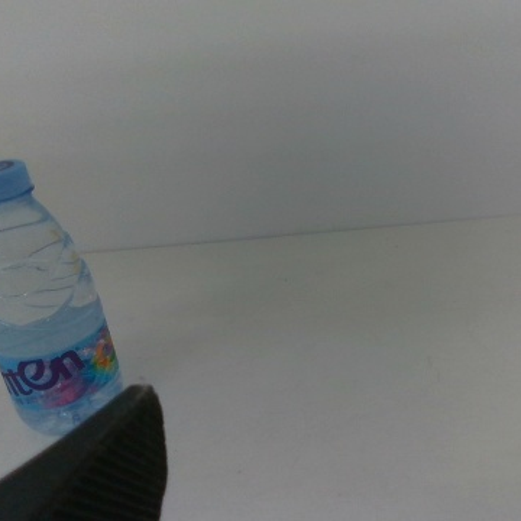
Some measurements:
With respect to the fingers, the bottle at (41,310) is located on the left.
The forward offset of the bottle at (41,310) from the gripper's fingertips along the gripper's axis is 23.3cm.
